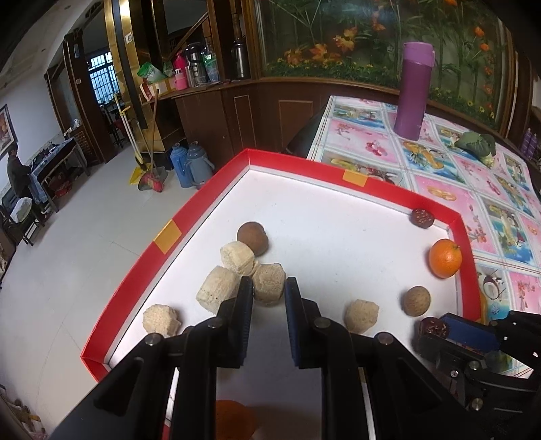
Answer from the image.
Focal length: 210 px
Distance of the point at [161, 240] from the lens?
148 mm
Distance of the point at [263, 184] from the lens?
222 mm
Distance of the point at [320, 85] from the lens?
985 mm
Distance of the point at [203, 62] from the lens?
1131 mm
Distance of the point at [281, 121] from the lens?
1270 mm
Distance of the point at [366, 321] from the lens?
109 mm
